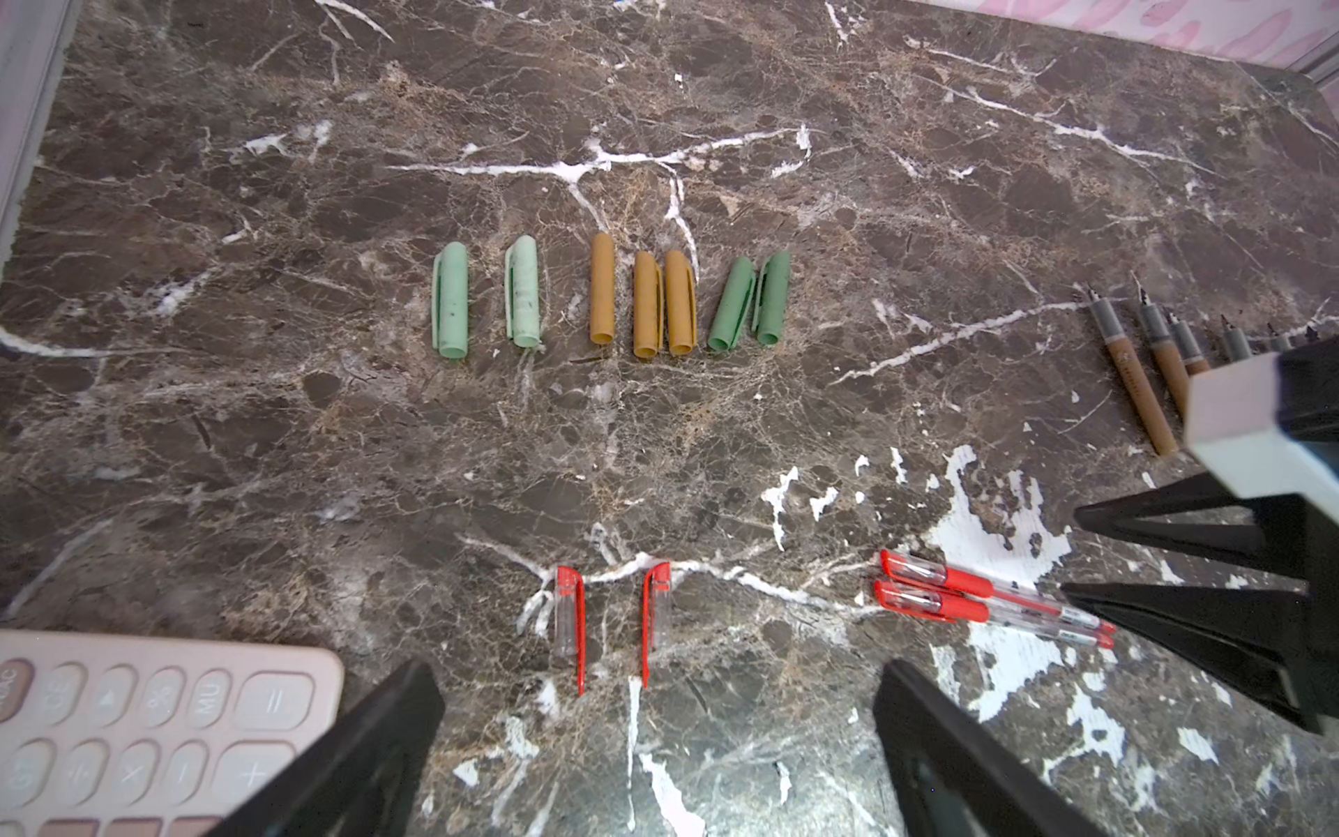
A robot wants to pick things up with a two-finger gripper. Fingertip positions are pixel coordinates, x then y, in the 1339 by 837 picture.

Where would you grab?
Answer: [[864, 545], [997, 620]]

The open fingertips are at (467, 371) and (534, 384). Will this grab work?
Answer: No

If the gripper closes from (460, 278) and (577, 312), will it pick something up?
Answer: No

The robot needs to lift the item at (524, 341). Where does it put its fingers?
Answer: [[483, 295], [559, 296]]

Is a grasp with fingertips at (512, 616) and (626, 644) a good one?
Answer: Yes

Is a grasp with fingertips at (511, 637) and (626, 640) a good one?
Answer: Yes

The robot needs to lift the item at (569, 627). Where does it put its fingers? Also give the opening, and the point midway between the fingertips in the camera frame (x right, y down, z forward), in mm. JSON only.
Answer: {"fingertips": [[529, 634], [610, 624]], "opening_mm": 36, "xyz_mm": [-38, 91, 215]}

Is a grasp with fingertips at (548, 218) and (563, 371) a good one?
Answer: No

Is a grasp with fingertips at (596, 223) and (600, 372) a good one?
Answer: Yes

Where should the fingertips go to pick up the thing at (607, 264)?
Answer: [[571, 292], [630, 296]]

